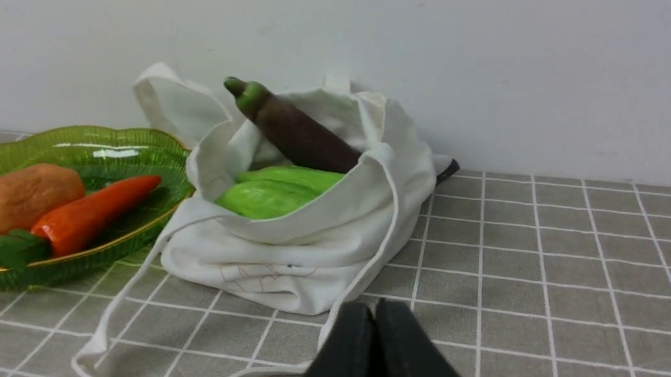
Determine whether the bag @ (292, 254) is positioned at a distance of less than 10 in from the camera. No.
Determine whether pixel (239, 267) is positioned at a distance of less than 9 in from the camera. No.
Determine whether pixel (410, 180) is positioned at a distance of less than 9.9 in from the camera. No.
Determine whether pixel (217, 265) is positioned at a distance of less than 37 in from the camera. Yes.
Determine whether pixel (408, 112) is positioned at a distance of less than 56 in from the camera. Yes.
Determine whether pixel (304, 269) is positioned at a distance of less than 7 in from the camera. No.
